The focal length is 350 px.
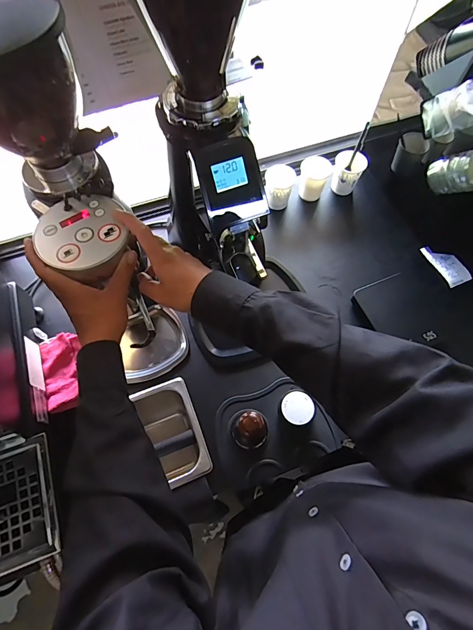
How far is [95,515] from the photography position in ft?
1.078

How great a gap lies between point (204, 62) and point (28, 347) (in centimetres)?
51.7

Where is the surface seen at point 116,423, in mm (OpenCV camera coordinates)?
(-132, 119, 380)

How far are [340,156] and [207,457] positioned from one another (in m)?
0.695

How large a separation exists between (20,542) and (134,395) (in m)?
0.250

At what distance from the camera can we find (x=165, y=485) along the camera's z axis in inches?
14.69

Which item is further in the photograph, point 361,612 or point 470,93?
point 470,93

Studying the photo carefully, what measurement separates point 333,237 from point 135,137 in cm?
52.4

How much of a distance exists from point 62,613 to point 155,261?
0.354m

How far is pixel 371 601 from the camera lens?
227 millimetres

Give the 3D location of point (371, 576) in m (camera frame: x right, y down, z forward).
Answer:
(0.097, 0.188, 0.250)

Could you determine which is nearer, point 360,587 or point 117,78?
point 360,587

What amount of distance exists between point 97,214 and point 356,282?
1.697 ft

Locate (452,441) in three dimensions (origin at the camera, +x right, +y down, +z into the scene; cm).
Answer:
(17.4, 10.2, 28.0)

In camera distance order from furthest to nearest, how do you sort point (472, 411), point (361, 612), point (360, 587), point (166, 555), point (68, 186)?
point (68, 186) > point (166, 555) > point (472, 411) > point (360, 587) > point (361, 612)

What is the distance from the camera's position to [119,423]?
38.2 cm

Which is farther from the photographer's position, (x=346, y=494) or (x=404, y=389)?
(x=346, y=494)

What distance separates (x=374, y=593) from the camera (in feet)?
0.763

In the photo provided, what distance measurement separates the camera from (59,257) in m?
0.430

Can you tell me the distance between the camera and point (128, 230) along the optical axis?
1.463 ft

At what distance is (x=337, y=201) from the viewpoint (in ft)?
2.781

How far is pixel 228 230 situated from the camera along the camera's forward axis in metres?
0.547

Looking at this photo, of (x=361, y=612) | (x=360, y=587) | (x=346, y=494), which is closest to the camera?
(x=361, y=612)
